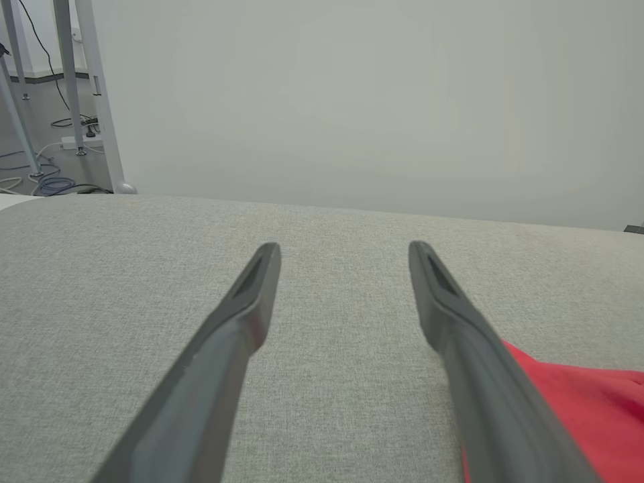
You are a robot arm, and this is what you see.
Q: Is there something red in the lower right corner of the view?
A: Yes, there is.
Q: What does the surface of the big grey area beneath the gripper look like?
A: It has a fine, speckled, woven-looking texture in light and dark grey.
Q: Tell me the distance from the viewpoint to the spot at pixel x=76, y=453.
A: about 18.3 centimeters
Q: Find the depth of the spot at pixel x=445, y=54.
A: about 54.4 centimeters
Q: Distance of the point at x=614, y=415 relative to the spot at pixel x=614, y=204?
A: about 68.6 centimeters
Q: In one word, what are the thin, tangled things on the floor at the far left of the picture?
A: Cables
Q: Which is farther away in this picture, the spot at pixel x=614, y=204 or the spot at pixel x=12, y=324?
A: the spot at pixel x=614, y=204
